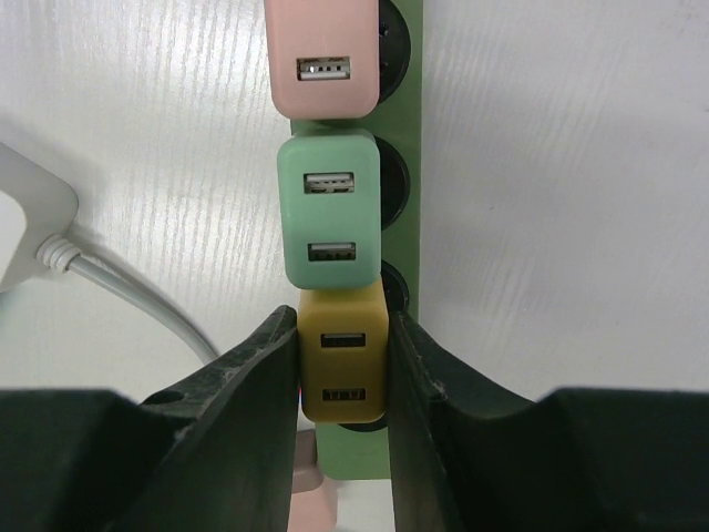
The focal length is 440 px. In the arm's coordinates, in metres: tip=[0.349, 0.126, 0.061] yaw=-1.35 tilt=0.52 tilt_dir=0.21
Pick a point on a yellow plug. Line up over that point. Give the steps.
Yellow plug: at (343, 324)
Spot straight below the gripper: (344, 317)
Offset right in the image ~ 0.000 m
Offset up in the image ~ 0.012 m
Image right, in the arm's axes = (cos(yaw), sin(yaw)) = (cos(-1.35), sin(-1.35)) = (0.219, -0.976)
Image up, in the arm's axes = (-sin(yaw), cos(yaw)) = (0.976, 0.219)
Move = offset right * image right + offset up * image up = 0.000 * (0.219, -0.976) + 0.012 * (0.976, 0.219) = (0.012, 0.003) m
Goal = tip + move = (0.349, 0.126) + (0.012, 0.003) = (0.361, 0.129) m
Length of the move = sqrt(0.012**2 + 0.003**2) = 0.012 m
Already lined up (within 0.02 m)? 0.012 < 0.02, so yes
